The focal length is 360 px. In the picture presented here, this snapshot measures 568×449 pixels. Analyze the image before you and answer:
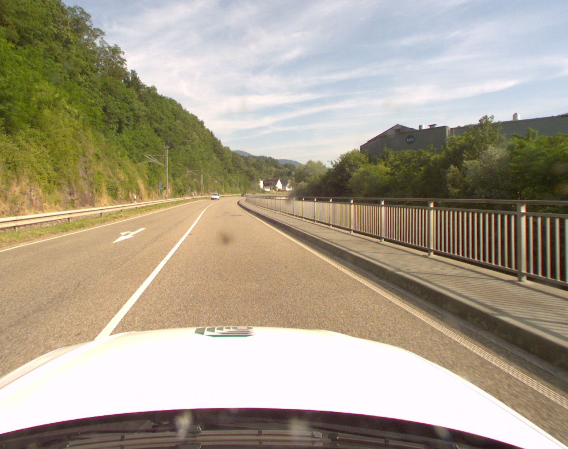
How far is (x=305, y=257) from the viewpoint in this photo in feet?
28.6

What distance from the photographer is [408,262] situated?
7.33 metres

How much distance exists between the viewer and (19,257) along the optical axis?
7553 millimetres

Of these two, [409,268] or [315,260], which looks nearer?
[409,268]

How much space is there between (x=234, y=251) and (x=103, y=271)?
364cm

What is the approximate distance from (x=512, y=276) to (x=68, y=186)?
35.8 metres

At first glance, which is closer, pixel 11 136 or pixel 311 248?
pixel 311 248

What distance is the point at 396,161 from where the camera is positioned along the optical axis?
63.2 metres

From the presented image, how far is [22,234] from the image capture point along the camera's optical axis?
34.1ft

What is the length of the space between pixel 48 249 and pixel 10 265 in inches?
89.4

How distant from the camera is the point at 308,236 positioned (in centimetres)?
1219

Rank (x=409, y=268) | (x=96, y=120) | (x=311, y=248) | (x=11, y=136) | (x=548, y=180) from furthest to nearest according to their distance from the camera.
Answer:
(x=96, y=120) → (x=548, y=180) → (x=11, y=136) → (x=311, y=248) → (x=409, y=268)

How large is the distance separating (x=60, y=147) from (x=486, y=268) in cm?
3696

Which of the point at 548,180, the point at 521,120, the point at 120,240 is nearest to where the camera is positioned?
the point at 120,240

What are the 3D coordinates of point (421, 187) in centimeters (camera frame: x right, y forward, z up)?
(1634, 4761, 475)

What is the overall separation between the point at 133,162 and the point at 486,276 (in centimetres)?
6825

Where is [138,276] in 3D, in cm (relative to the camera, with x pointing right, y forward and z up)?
(-269, 623, -94)

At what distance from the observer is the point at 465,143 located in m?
43.5

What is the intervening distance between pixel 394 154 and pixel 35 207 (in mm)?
67444

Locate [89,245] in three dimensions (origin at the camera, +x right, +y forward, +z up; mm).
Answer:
(-5766, 9704, -652)

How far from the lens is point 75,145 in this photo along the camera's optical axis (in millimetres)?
35958

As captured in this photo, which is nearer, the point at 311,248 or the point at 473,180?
the point at 311,248

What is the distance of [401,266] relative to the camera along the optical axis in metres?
6.97
